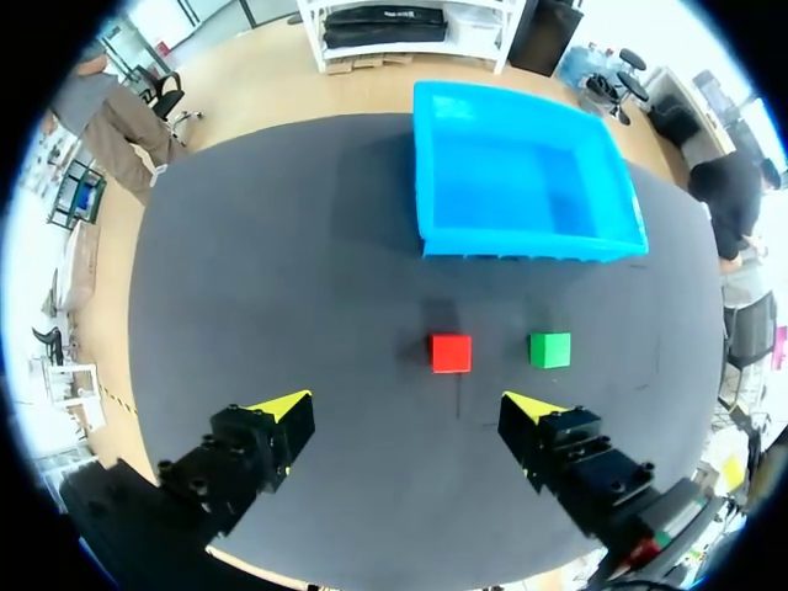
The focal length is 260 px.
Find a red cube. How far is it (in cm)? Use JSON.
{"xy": [450, 352], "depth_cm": 19.8}
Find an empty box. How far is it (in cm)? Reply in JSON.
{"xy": [517, 240], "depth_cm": 17.2}
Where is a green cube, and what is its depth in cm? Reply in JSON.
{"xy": [550, 351], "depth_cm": 19.7}
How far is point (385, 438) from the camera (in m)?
0.22
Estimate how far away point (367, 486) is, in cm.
21.3
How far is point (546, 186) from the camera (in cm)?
23.9
